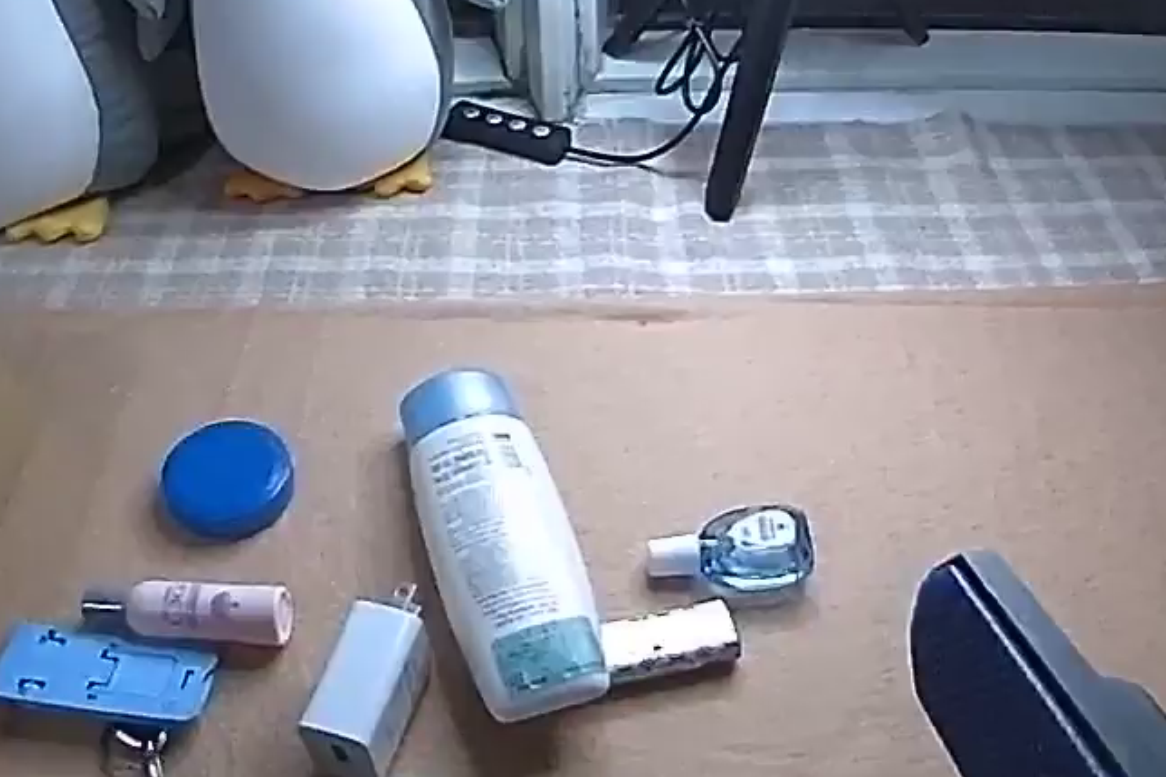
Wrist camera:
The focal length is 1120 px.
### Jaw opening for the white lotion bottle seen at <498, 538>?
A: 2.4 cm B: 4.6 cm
B

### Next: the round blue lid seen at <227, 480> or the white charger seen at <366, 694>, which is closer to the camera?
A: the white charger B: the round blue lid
A

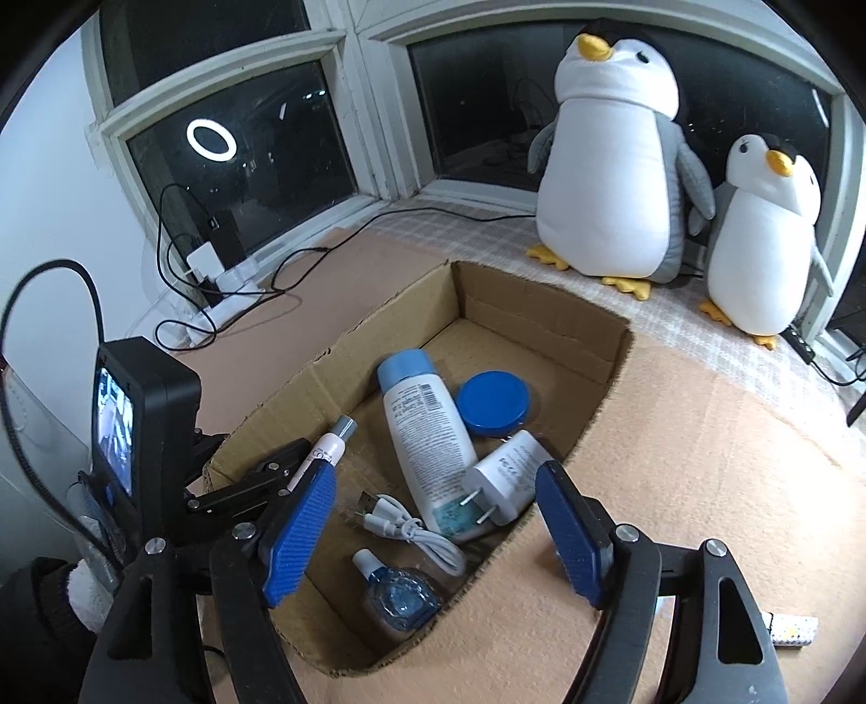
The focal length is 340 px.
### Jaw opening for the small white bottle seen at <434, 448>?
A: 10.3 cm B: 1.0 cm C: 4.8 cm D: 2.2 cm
C

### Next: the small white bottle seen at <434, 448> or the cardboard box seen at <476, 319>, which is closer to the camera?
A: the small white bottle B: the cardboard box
A

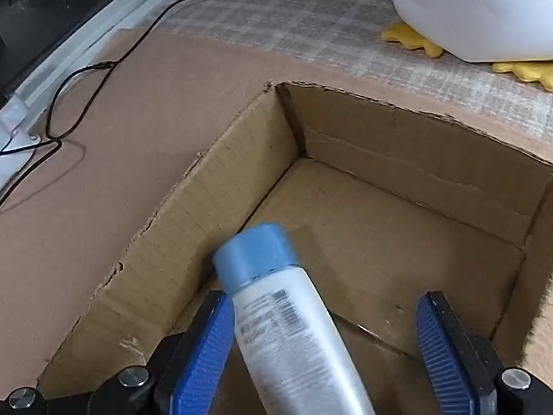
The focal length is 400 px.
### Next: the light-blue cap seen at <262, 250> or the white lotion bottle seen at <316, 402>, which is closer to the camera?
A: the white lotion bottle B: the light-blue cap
A

